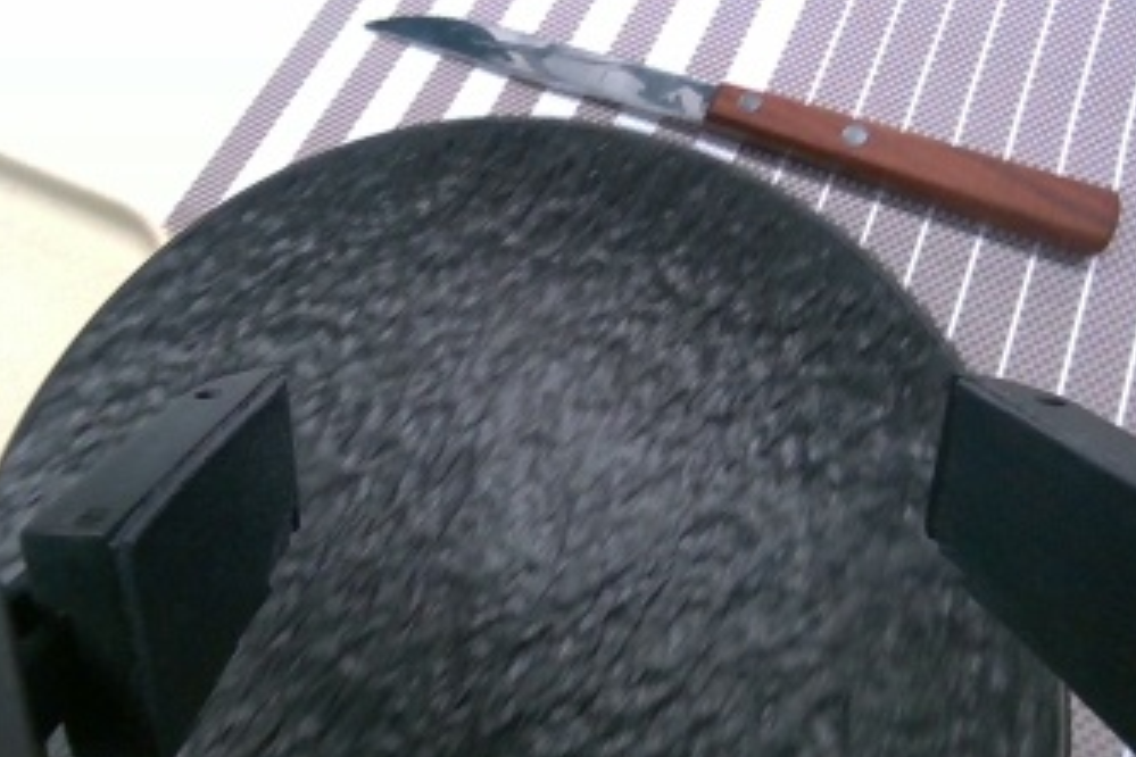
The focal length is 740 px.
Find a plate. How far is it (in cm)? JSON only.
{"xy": [537, 462], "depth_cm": 16.0}
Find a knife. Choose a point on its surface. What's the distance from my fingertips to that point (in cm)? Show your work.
Where the fingertips would meet: at (599, 400), depth ≈ 11.2 cm
Knife: at (776, 110), depth ≈ 18.8 cm
Forward = object depth - fingertip depth = 18.8 - 11.2 = 7.6 cm
Right of the fingertips ≈ 5.1 cm
Down from the fingertips ≈ -6.9 cm
Total distance = √(forward² + right² + down²) = √(7.6² + 5.1² + (-6.9)²) = 11.5 cm
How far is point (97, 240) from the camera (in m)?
0.201
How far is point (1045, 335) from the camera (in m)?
0.171
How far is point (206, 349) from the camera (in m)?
0.169
